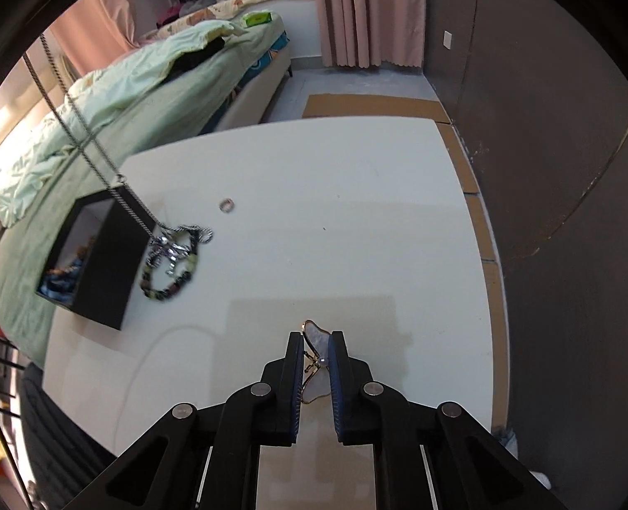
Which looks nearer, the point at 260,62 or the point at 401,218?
the point at 401,218

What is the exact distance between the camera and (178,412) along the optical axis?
0.186 ft

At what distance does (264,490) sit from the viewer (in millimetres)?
99

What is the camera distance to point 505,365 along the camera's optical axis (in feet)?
1.511

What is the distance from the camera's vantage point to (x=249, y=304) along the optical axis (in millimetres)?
164

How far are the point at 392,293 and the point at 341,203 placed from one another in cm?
8.1

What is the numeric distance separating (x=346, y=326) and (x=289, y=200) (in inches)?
4.32

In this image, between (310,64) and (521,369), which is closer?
(521,369)

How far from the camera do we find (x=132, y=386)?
141 mm

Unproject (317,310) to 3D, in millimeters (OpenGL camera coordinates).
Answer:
(2, -34, -155)

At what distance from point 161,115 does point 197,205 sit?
36.4 centimetres

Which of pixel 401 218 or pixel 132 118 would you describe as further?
pixel 132 118

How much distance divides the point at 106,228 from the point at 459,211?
279mm

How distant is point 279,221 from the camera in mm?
194

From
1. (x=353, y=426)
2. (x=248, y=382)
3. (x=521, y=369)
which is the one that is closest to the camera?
(x=353, y=426)

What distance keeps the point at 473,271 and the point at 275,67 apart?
1.279 metres

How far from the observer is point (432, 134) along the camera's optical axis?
0.732 ft

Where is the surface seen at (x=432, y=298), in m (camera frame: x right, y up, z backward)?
(0.074, -0.026, -0.146)

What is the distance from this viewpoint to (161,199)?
236 mm

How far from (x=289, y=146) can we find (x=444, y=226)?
0.539 feet

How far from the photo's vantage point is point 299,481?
0.102 metres

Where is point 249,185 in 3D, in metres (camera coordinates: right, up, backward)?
(-0.058, 0.063, -0.220)

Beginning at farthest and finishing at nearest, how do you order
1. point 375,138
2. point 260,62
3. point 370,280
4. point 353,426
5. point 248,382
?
point 260,62
point 375,138
point 370,280
point 248,382
point 353,426
